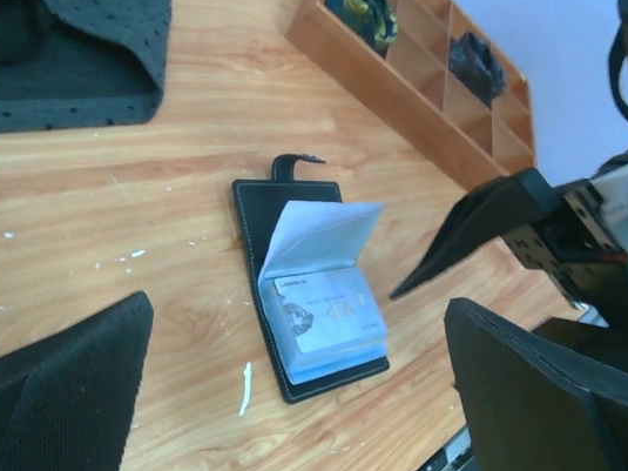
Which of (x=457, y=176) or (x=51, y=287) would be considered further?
(x=457, y=176)

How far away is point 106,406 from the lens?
11.2cm

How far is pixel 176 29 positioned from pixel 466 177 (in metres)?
0.349

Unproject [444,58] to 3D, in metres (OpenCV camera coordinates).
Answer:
(0.151, -0.206, 0.597)

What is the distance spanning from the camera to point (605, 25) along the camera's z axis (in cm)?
68.1

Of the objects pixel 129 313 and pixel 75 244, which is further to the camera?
pixel 75 244

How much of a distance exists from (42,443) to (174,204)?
10.33 inches

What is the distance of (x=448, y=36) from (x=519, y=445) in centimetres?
60.2

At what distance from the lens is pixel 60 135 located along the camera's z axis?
0.997 ft

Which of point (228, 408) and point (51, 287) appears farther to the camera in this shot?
point (228, 408)

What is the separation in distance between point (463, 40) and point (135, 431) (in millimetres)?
549

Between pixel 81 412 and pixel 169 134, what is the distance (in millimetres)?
285

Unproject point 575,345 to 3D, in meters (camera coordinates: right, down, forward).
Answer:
(0.131, 0.056, 0.255)

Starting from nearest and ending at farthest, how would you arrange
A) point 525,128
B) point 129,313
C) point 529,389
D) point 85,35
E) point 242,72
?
point 529,389 < point 129,313 < point 85,35 < point 242,72 < point 525,128

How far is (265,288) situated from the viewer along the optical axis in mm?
345

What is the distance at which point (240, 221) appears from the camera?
1.157 feet

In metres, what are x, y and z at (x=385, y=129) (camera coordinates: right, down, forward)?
(0.075, -0.111, 0.541)

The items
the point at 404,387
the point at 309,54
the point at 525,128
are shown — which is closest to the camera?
the point at 404,387

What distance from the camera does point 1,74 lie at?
0.292 meters

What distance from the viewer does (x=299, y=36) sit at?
1.611 feet

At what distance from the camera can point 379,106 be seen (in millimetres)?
532

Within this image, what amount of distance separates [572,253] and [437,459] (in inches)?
8.63

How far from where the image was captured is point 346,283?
0.387 m
